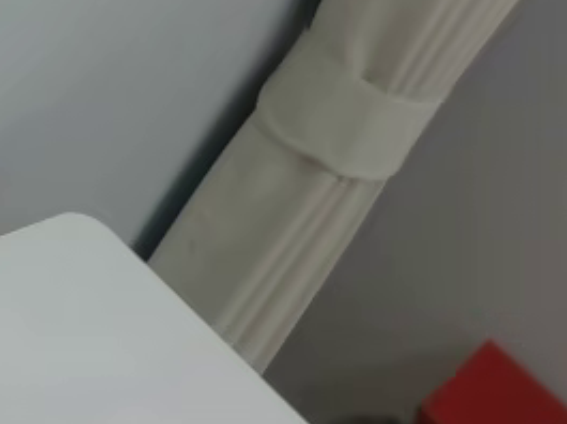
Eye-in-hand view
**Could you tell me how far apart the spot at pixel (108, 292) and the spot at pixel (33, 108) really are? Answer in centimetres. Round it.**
17 centimetres

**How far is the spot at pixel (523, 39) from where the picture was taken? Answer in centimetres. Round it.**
150 centimetres

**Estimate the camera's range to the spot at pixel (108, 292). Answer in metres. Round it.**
0.94 metres

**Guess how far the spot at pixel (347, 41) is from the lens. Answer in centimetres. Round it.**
130 centimetres

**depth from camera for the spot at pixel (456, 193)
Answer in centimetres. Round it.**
160 centimetres

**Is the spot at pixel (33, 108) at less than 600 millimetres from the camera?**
No

